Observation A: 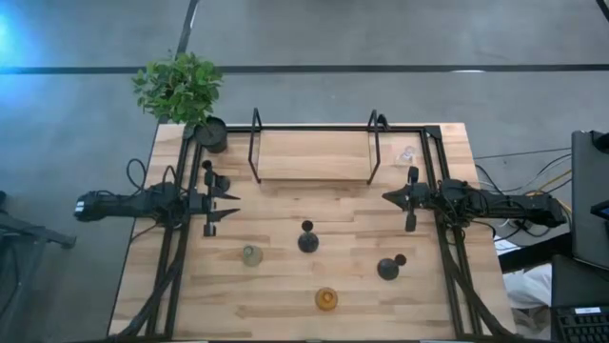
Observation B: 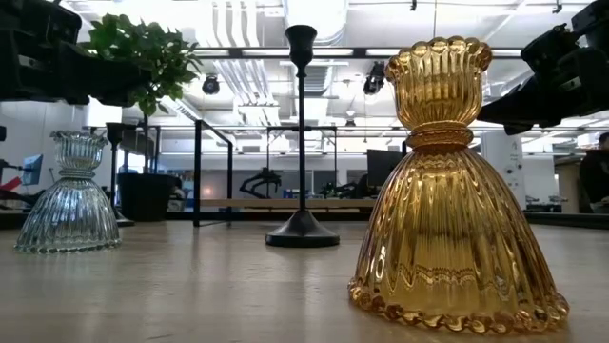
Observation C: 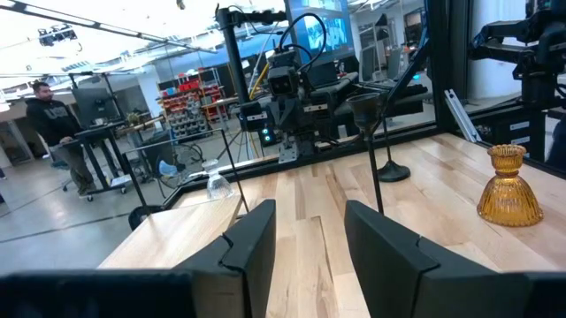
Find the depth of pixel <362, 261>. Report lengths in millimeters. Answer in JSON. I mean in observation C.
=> {"result_mm": 89}
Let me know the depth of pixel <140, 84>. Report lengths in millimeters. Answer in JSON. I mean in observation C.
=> {"result_mm": 3691}
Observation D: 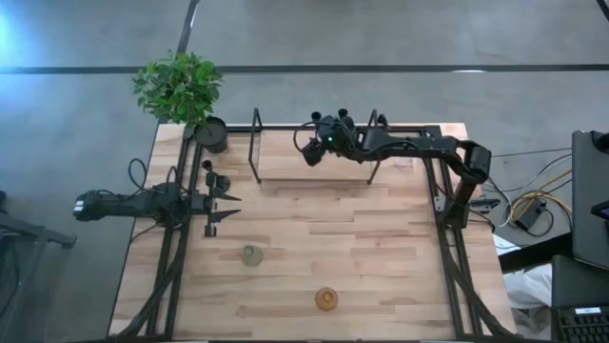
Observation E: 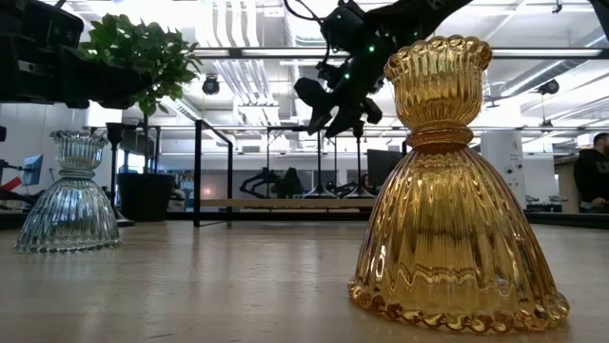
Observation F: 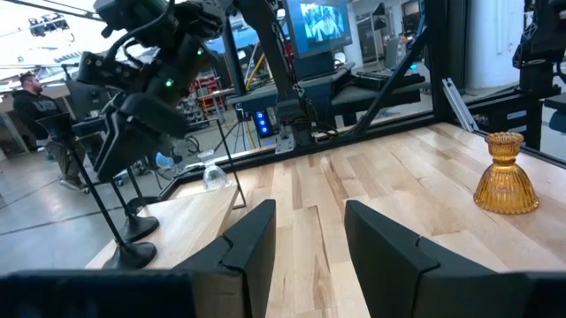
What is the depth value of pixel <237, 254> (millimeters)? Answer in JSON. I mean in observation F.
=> {"result_mm": 65}
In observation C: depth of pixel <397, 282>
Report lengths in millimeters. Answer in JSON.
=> {"result_mm": 67}
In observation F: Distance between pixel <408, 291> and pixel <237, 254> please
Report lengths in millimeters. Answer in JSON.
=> {"result_mm": 39}
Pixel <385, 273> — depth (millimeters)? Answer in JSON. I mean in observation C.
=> {"result_mm": 73}
